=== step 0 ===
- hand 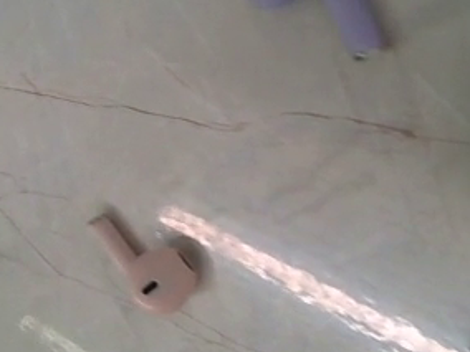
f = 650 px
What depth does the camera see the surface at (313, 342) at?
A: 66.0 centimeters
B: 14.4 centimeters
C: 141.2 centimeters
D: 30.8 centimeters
B
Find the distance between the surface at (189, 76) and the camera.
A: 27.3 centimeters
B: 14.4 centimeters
B
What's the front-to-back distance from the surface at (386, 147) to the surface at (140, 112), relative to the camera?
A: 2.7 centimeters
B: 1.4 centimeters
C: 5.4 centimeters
A
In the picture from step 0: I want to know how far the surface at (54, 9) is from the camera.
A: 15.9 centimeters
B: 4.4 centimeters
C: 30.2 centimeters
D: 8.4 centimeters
A
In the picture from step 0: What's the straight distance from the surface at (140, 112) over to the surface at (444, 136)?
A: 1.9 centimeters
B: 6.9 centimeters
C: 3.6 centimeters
B
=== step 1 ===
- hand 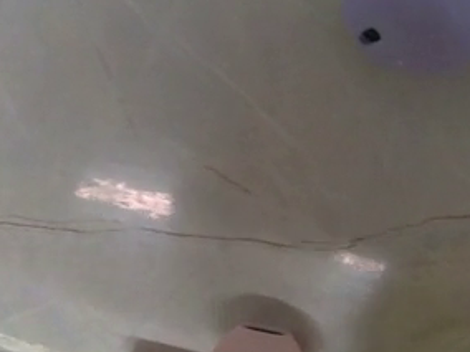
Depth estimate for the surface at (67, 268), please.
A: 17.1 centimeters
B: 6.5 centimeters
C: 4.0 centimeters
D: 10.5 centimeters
D
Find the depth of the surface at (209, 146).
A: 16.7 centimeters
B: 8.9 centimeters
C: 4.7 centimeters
B
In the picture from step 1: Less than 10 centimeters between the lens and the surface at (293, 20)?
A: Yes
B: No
A
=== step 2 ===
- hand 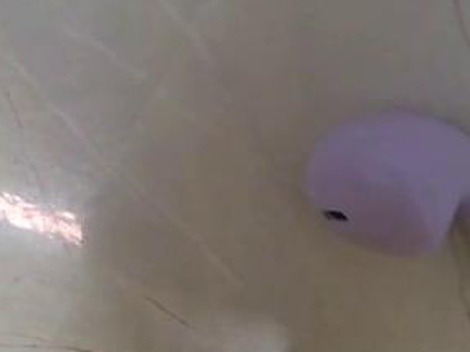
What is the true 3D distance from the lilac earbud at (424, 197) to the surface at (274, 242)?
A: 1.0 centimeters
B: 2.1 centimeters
B
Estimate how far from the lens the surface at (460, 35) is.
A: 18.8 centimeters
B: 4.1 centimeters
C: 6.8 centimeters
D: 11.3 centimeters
C
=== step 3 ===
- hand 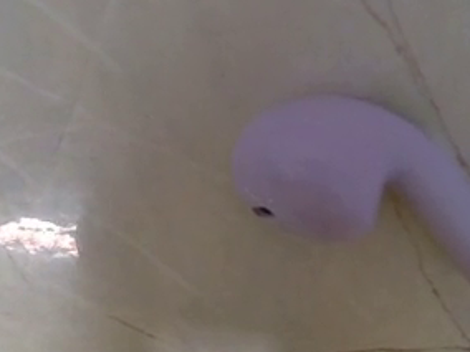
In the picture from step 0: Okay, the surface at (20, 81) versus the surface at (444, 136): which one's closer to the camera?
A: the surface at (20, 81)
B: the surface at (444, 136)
B
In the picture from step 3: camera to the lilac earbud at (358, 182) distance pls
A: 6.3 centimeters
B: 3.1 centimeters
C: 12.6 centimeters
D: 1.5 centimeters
A
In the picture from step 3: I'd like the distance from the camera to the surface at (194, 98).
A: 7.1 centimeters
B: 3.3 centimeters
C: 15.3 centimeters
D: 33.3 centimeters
A
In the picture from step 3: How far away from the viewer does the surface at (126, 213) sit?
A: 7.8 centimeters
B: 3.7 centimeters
A
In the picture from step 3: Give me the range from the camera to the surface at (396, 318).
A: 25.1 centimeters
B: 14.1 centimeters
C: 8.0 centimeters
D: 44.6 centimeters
C
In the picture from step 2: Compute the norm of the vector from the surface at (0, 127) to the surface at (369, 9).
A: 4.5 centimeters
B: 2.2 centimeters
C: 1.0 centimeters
A
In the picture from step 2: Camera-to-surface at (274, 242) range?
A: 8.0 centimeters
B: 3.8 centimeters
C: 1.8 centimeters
A
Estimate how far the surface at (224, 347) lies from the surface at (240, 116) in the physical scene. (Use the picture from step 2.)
3.3 centimeters.
